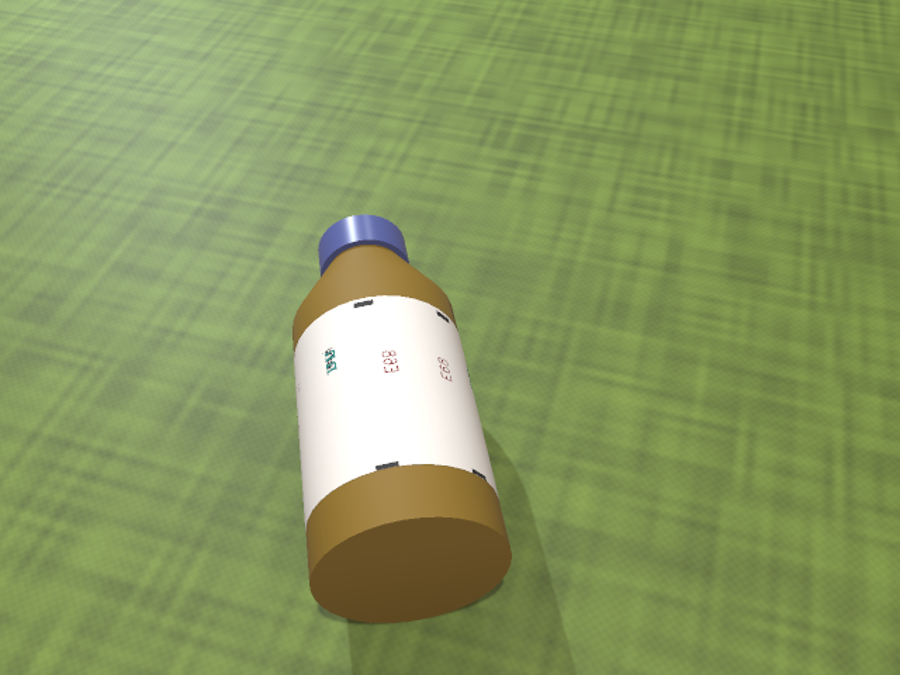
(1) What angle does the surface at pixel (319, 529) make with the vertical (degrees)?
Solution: Approx. 33°
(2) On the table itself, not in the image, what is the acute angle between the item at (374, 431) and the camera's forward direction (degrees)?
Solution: Approx. 10°
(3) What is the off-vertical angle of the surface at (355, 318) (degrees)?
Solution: Approx. 76°
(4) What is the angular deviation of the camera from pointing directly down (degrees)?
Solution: Approx. 43°
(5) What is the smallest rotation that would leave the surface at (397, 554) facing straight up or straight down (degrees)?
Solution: Approx. 90°
